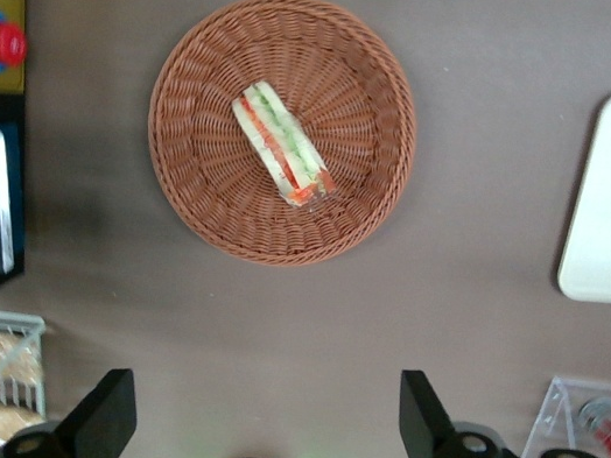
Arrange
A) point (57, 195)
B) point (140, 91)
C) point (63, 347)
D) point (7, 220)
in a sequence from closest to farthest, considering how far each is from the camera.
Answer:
point (7, 220) → point (140, 91) → point (57, 195) → point (63, 347)

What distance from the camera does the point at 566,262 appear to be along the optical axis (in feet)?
1.897

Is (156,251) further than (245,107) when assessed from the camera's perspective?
Yes

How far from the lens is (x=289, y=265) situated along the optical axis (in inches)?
21.28

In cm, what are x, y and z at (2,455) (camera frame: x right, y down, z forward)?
(-6.8, 5.1, 10.0)

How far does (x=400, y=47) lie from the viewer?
513mm

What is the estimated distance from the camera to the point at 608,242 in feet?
1.873

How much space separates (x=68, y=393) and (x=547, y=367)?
702 millimetres

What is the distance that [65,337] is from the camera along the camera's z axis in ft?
2.113

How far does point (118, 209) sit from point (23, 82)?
178mm

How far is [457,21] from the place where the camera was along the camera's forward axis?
19.79 inches

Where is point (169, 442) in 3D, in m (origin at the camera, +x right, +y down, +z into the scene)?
(-0.211, 0.332, 0.697)

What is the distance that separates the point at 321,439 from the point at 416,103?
19.94 inches

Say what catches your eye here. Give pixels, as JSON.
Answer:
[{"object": "small clear-wrapped triangular sandwich wedge", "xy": [282, 161]}]

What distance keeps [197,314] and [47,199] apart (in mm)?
245

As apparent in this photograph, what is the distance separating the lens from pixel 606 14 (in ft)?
1.628

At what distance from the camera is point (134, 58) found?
52.4 centimetres

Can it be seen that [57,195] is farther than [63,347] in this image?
No
